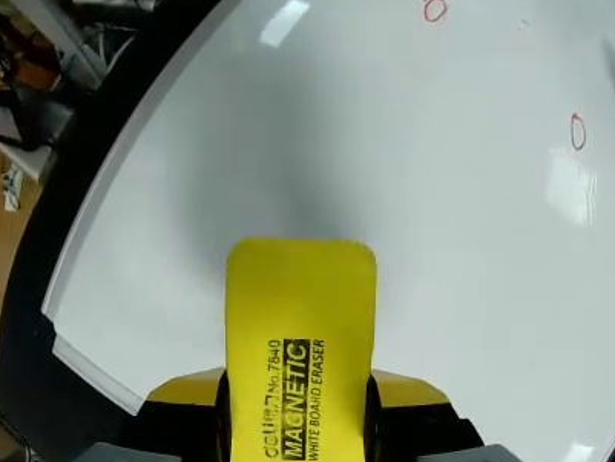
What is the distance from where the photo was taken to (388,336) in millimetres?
186

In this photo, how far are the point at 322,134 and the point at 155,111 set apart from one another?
0.116 m

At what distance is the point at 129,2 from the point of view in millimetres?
693

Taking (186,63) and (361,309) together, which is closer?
(361,309)

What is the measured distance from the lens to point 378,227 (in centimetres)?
19.2

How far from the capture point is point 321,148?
0.641ft

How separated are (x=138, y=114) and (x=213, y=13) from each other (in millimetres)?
101

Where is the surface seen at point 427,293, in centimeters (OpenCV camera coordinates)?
(7.4, 3.9, 18.9)

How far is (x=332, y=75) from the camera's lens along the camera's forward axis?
0.660ft

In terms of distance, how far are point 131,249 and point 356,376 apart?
6.40 inches

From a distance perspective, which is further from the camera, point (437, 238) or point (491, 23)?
point (491, 23)

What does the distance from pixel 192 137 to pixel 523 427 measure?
0.331 m

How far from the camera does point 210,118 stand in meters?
0.195

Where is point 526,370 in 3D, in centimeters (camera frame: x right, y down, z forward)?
(16.6, 10.4, 18.6)

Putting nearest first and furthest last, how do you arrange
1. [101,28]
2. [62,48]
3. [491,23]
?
1. [491,23]
2. [62,48]
3. [101,28]

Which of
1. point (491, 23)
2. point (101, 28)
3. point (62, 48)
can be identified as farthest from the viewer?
point (101, 28)

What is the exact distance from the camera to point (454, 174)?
0.197 m

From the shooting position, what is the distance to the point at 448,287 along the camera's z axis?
190 millimetres

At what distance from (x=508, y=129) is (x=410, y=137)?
0.087 metres

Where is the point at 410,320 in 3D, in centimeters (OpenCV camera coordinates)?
(6.3, 5.4, 18.7)

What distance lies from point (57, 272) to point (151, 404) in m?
0.179

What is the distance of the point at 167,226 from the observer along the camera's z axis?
18.8 centimetres
